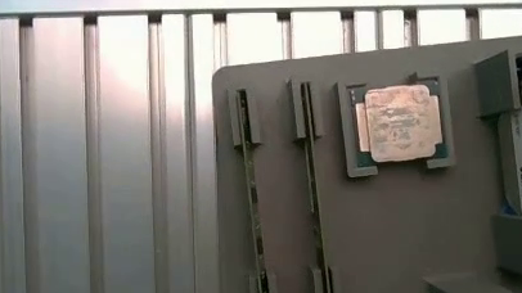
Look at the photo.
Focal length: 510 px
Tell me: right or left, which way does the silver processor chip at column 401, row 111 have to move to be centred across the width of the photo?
Left

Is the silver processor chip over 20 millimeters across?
Yes

